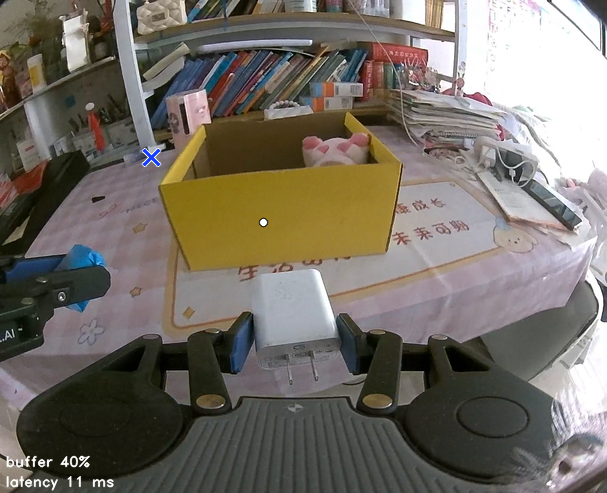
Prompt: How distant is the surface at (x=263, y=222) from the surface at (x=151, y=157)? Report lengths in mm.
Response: 548mm

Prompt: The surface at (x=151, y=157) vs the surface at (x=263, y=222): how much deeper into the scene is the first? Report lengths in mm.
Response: 363mm

